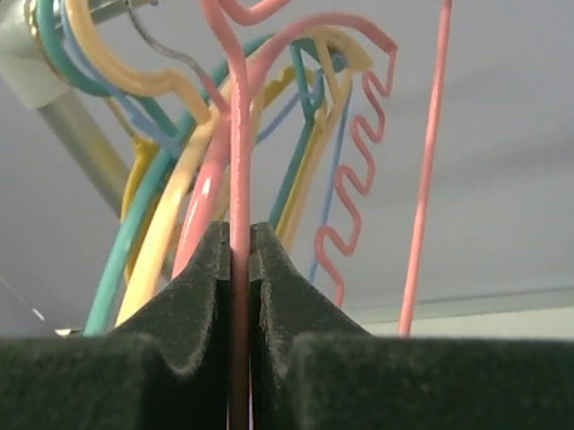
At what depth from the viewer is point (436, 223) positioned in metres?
0.664

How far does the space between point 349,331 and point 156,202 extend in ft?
0.583

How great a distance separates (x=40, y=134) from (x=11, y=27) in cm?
49.2

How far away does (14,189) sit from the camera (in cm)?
77.6

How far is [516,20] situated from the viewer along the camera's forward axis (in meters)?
0.483

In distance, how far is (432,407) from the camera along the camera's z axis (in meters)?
0.034

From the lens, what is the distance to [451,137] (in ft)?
1.902

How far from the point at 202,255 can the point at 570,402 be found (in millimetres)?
90

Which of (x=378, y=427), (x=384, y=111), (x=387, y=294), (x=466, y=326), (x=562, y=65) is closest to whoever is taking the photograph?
(x=378, y=427)

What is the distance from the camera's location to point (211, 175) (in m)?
0.239

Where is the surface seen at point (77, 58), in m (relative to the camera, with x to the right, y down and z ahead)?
(-0.083, -0.062, 0.221)

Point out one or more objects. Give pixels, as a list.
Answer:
- hanger (239,150)

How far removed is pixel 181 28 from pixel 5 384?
558mm

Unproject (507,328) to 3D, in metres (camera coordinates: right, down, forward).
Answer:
(0.243, 0.124, 0.670)

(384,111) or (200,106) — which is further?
(384,111)

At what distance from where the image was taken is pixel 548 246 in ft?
2.152

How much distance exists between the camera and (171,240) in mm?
231

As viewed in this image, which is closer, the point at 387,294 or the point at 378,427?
the point at 378,427
